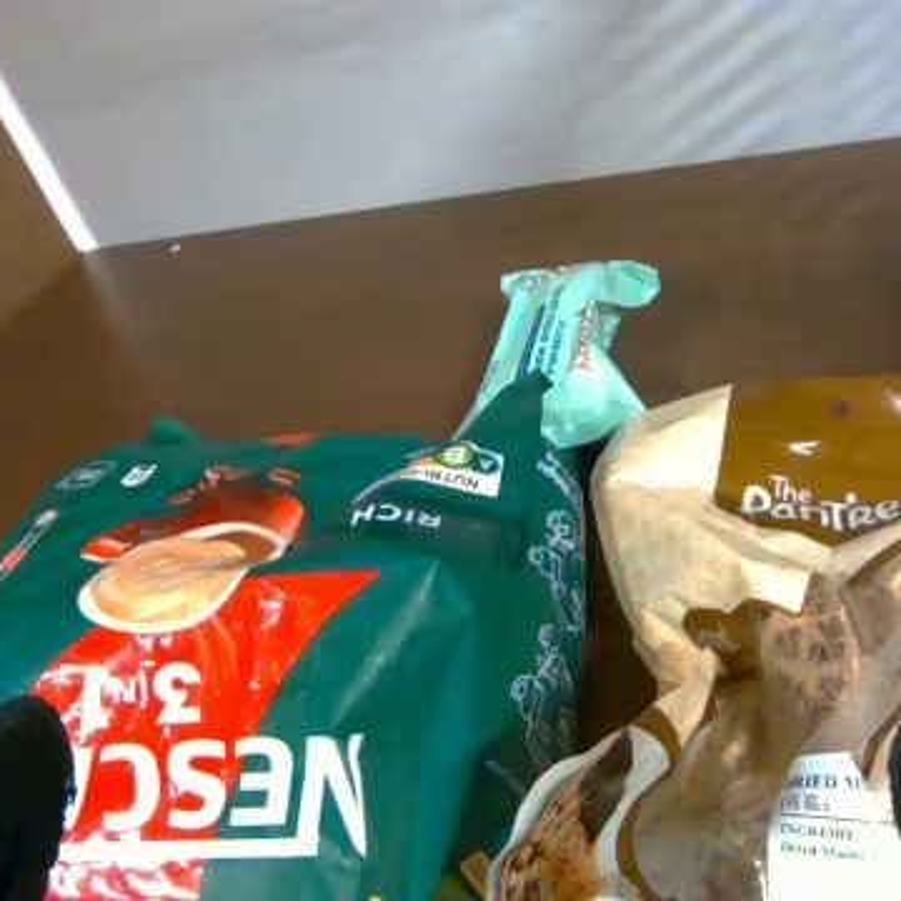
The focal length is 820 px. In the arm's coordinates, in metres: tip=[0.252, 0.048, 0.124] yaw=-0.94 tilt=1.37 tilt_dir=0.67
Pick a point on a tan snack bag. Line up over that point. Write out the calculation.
Tan snack bag: at (859, 521)
Where the gripper would land: below the image
Gap right in the image ≈ 0.085 m
Gap up in the image ≈ 0.116 m
Image right, in the arm's axes = (cos(yaw), sin(yaw)) = (cos(-0.94), sin(-0.94)) = (0.590, -0.808)
Image up, in the arm's axes = (-sin(yaw), cos(yaw)) = (0.808, 0.590)
Move = gap right × image right + gap up × image up = 0.085 × (0.590, -0.808) + 0.116 × (0.808, 0.590) = (0.144, 0.000) m
Goal = tip + move = (0.252, 0.048) + (0.144, 0.000) = (0.396, 0.048) m
Distance to move = √(0.144² + 0.000²) = 0.144 m
Already lined up (within 0.02 m)? 0.144 ≥ 0.02, so no
